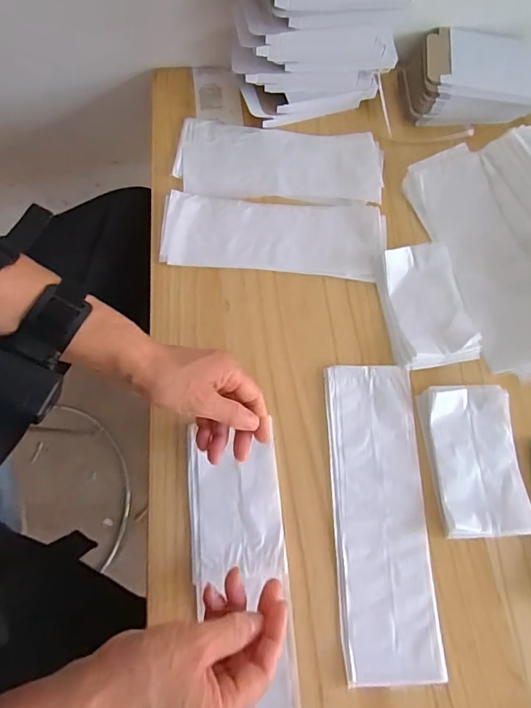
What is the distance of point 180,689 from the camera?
338 millimetres

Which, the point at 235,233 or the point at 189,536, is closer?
the point at 189,536

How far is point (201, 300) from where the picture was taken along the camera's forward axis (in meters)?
0.500

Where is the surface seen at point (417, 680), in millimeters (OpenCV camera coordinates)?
(124, 245, 444)

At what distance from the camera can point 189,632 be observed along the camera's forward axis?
352 millimetres

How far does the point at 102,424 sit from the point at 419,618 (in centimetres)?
68.7

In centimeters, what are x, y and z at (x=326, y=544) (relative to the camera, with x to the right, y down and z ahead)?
(5.7, 15.9, 47.3)

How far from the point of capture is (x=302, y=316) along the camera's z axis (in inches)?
19.79

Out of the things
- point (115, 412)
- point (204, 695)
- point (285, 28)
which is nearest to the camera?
point (204, 695)

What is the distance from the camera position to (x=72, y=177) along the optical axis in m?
0.743

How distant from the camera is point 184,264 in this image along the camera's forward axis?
500 millimetres

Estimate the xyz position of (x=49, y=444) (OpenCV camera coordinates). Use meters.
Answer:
(-0.406, 0.143, 0.936)

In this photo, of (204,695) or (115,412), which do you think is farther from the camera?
(115,412)

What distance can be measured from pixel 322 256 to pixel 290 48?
0.237 metres

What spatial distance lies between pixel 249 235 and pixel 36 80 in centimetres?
42.3

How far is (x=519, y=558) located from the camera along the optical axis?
46.4 cm

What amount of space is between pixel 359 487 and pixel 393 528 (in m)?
0.043

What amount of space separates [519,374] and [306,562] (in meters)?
0.279

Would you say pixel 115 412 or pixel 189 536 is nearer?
pixel 189 536

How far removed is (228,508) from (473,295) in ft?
1.112

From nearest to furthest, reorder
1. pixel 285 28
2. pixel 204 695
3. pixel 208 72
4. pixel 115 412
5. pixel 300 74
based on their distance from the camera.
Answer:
pixel 204 695 < pixel 285 28 < pixel 300 74 < pixel 208 72 < pixel 115 412

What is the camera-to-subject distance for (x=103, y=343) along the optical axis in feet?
1.143

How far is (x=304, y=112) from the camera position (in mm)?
524
